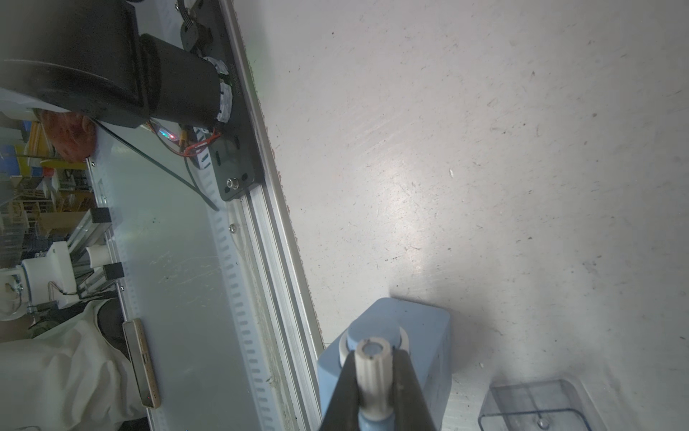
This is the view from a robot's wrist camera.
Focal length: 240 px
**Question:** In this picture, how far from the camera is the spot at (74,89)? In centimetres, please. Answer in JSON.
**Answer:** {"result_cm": 14.6}

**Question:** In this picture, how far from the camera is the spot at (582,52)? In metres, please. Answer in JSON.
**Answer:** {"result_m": 0.118}

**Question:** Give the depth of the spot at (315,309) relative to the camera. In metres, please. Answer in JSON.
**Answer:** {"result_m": 0.222}

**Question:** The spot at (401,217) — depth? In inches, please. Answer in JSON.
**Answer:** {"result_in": 6.7}

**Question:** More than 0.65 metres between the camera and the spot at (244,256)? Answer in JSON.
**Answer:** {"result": false}

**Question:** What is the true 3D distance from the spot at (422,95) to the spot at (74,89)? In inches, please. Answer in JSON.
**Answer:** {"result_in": 8.5}

